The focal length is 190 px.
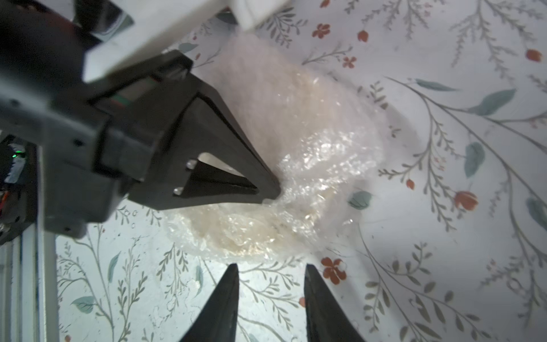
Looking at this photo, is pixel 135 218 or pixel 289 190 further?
pixel 135 218

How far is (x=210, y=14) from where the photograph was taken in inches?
2.99

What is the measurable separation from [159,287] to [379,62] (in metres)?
0.270

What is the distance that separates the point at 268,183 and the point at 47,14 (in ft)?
0.388

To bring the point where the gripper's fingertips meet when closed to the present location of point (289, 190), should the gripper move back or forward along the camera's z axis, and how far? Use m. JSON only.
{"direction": "forward", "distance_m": 0.036}

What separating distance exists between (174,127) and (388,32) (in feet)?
0.624

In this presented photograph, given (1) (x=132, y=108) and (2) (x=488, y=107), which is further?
(2) (x=488, y=107)

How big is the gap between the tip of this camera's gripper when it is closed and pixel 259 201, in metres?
0.050

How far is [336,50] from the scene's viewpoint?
7.01 inches

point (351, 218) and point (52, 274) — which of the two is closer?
point (351, 218)

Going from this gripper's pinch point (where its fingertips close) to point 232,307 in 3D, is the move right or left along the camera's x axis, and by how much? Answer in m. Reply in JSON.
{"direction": "left", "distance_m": 0.017}

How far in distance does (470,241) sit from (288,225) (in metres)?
0.111

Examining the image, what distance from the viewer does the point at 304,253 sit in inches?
5.66

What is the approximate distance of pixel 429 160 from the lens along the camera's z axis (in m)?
0.134

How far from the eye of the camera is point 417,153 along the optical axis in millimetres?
137

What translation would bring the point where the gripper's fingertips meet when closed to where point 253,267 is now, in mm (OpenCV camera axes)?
(-15, 24, 58)

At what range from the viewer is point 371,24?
173mm

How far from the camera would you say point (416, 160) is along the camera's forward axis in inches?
5.36

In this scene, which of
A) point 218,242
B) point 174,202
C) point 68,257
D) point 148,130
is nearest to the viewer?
point 148,130

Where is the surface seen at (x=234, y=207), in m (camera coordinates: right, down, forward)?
(-0.027, 0.027, 0.140)

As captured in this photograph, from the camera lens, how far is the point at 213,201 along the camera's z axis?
0.124 meters

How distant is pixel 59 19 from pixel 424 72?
21.6 centimetres

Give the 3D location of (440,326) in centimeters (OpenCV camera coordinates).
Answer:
(9.9, 8.7, 11.2)

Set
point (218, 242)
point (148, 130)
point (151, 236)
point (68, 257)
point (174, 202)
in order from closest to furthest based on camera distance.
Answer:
point (148, 130)
point (174, 202)
point (218, 242)
point (151, 236)
point (68, 257)

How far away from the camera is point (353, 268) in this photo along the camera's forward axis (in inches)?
5.20

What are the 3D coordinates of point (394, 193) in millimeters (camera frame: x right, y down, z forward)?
(87, 17, 136)
